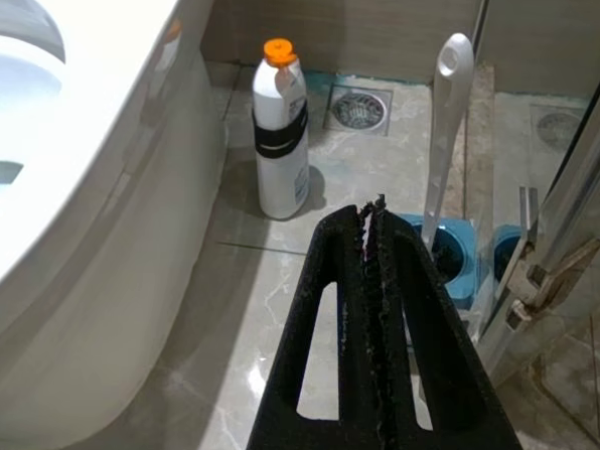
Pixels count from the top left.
* **3D dist point (237,173) to the orange cap at (279,52):** 29.7 cm
* **which farther point (125,5) or the orange cap at (279,52):** the orange cap at (279,52)
* **more distant of point (215,356) / point (83,15):** point (215,356)
